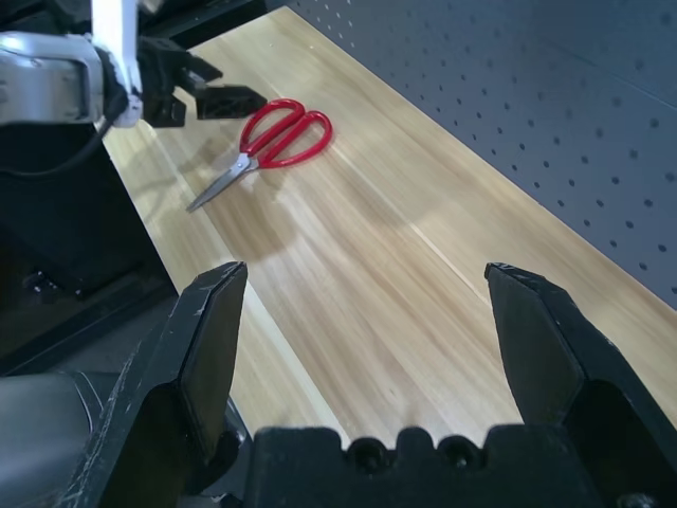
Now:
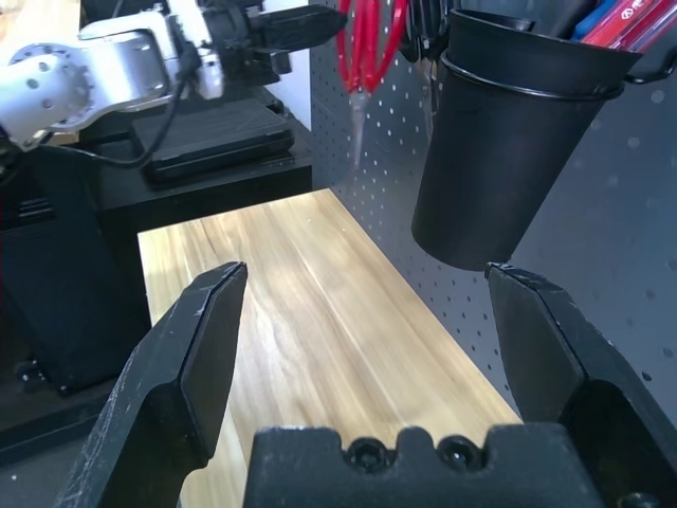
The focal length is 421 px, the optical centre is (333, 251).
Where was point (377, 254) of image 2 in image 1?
[353, 65]
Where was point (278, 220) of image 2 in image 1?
[236, 52]
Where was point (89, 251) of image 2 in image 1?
[40, 137]
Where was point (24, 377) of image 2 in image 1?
[36, 289]
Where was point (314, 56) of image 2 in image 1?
out of view
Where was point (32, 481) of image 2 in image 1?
[80, 373]
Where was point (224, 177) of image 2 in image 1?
[168, 30]
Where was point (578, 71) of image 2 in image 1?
out of view
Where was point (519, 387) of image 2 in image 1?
on the gripper
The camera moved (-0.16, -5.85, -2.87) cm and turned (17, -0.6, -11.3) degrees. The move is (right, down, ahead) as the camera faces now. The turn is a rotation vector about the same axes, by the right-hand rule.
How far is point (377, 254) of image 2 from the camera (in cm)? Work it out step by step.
Same point in image 1: (353, 65)
Lens distortion: small
Without the rotation = (353, 65) rotated by (-17, 0.6, 11.3) degrees = (377, 207)
Disparity in y = 207 - 254 = -47 px
Pixels from centre = 207 - 251 = -44 px
Depth = (focal length × move down - pixels from centre × move ahead) / disparity = (421 × (-5.85) - (-44) × (-2.87)) / (-47) = (-2462.85 - 126.28) / (-47) = -2589.13 / (-47) = 55.1 cm
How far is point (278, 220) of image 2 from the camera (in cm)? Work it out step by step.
Same point in image 1: (236, 52)
Lens distortion: small
Without the rotation = (236, 52) rotated by (-17, 0.6, 11.3) degrees = (275, 176)
Disparity in y = 176 - 220 = -44 px
Pixels from centre = 176 - 251 = -75 px
Depth = (focal length × move down - pixels from centre × move ahead) / disparity = (421 × (-5.85) - (-75) × (-2.87)) / (-44) = (-2462.85 - 215.25) / (-44) = -2678.1 / (-44) = 60.9 cm
